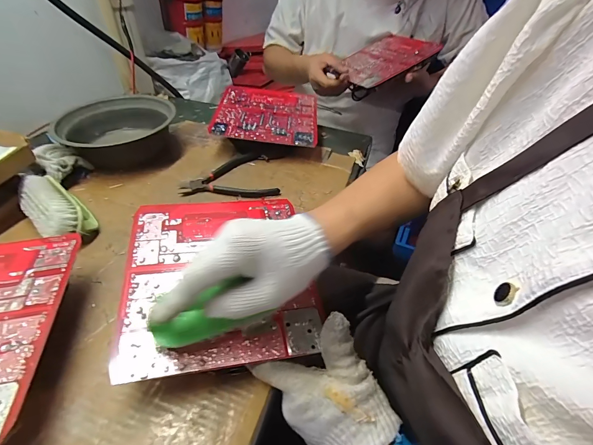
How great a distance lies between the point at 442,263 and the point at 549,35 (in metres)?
0.156

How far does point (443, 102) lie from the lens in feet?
0.860

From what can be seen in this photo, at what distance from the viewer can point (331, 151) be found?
1.935 feet

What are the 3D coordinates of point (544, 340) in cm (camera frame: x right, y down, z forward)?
(13.3, 6.3, 17.3)

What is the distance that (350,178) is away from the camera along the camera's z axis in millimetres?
526

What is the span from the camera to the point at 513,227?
7.95 inches

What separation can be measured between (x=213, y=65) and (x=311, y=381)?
1098mm

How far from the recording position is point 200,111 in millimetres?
690

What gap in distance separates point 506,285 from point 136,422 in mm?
292

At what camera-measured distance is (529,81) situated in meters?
0.218

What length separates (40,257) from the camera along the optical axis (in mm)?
315

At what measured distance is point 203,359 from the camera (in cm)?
26.3

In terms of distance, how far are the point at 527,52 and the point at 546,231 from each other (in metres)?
0.115

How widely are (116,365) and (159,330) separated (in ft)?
0.150

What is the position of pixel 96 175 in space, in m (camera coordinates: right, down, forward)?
(-0.317, -0.074, 0.501)

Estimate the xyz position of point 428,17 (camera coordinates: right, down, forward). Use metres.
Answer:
(0.306, -0.474, 0.749)

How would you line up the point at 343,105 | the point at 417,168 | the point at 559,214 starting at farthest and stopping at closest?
the point at 343,105 > the point at 417,168 > the point at 559,214

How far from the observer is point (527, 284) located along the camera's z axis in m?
0.180

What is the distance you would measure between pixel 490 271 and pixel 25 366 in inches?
13.37

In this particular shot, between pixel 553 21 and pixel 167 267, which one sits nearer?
pixel 553 21

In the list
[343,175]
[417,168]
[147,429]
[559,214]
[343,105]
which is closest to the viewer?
[559,214]

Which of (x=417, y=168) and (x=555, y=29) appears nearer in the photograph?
(x=555, y=29)

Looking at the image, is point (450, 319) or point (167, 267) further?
point (167, 267)
